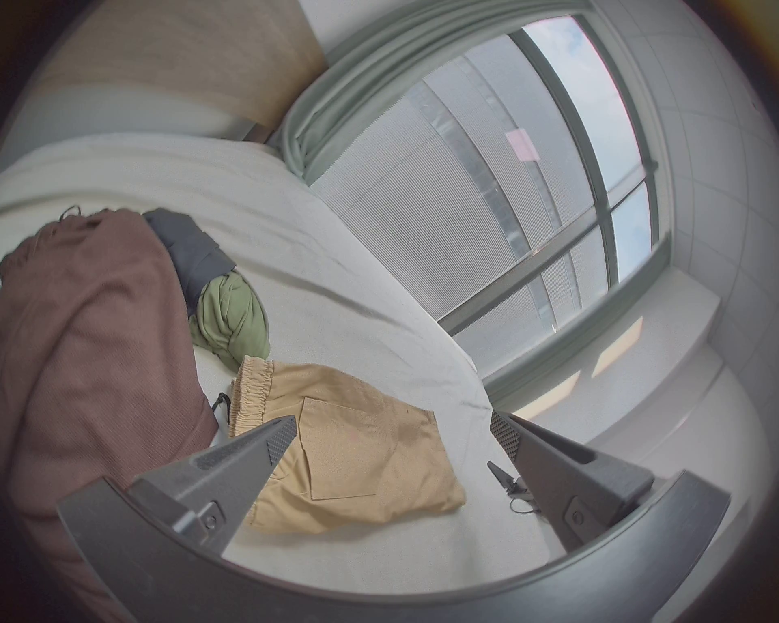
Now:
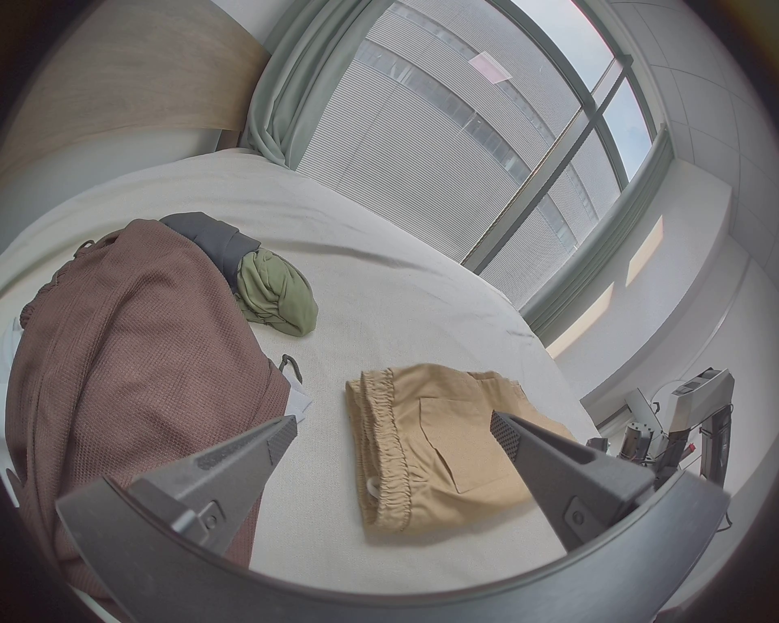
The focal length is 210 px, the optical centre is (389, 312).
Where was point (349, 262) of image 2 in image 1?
[322, 303]
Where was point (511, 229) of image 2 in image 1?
[494, 302]
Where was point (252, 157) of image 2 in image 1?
[273, 160]
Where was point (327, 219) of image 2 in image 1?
[318, 249]
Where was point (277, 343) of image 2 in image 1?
[219, 378]
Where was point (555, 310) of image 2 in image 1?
[517, 386]
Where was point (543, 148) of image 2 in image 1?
[547, 230]
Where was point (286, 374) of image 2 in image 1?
[217, 414]
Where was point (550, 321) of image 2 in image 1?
[510, 395]
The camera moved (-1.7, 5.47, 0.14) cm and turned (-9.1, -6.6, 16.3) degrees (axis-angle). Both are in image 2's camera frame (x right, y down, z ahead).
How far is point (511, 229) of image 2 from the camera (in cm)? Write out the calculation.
Same point in image 1: (494, 302)
Lens distortion: too large to triangulate
Estimated depth ≈ 125.1 cm
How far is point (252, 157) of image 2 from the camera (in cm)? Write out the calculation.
Same point in image 1: (273, 160)
Lens distortion: too large to triangulate
Estimated depth ≈ 64.2 cm
